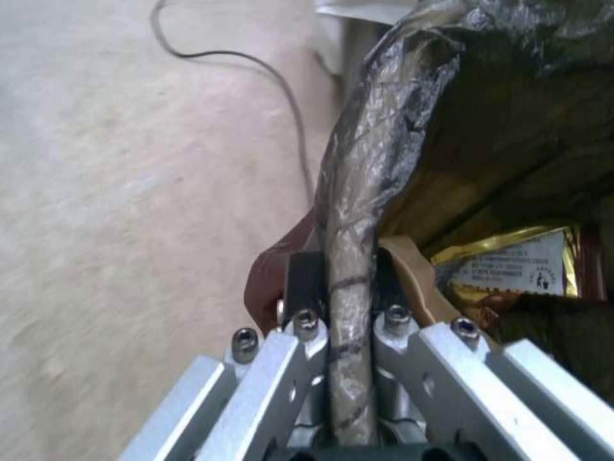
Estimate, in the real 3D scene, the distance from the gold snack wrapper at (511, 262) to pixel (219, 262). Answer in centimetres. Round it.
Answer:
approx. 39 cm
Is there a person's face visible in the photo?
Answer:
No, there is no face visible in the photo.
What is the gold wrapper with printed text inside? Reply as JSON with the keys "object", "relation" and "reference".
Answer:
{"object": "gold wrapper", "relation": "in", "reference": "bin lined with a dark plastic bag"}
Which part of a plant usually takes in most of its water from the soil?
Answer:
The roots usually take in most of a plant's water from the soil.
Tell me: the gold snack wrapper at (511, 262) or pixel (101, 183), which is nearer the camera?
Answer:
the gold snack wrapper at (511, 262)
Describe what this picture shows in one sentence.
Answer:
A metal gripper is at the rim of a bin lined with a dark plastic bag, with some wrappers inside and a pale floor to the left.
